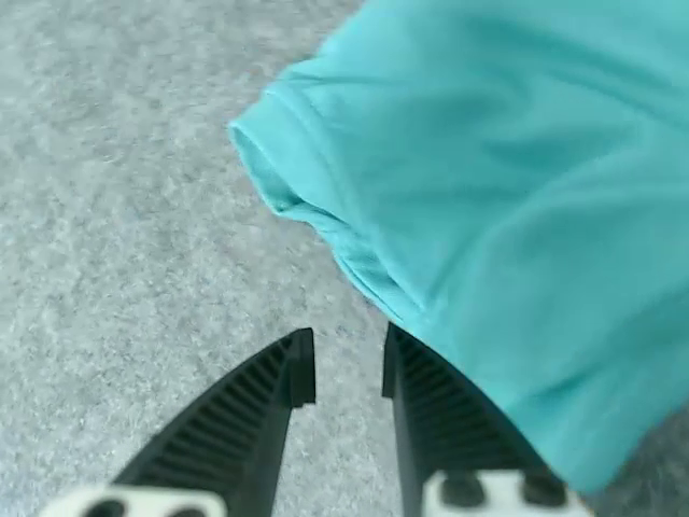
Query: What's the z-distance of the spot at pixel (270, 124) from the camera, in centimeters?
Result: The spot at pixel (270, 124) sits about 18.1 cm away.
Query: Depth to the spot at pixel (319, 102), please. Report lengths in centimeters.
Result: It's 18.3 cm away.
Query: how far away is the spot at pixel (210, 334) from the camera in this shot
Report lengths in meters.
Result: Somewhere near 0.232 m.
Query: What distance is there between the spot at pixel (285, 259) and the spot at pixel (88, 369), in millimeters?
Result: 121 mm
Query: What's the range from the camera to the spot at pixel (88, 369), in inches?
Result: 9.8 in or so.
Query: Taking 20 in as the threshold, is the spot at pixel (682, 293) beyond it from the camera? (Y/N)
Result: N.
